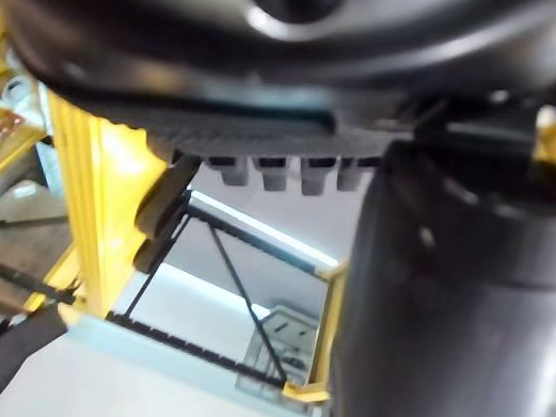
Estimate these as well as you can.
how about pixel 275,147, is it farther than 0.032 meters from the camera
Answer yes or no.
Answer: yes
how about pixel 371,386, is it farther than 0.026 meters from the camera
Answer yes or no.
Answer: yes
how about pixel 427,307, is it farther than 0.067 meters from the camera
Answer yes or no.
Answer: no
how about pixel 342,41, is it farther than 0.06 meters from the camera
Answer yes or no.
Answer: no
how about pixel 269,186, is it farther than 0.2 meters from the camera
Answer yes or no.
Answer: no
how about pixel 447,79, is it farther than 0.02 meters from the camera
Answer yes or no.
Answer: yes
